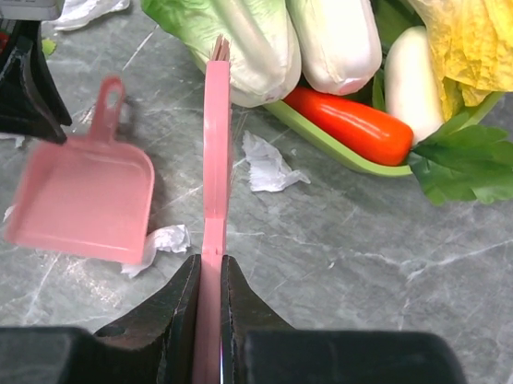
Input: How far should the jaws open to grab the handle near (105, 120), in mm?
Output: 31 millimeters
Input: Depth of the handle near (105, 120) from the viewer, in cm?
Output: 42.5 centimeters
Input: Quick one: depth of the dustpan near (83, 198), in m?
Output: 0.419 meters
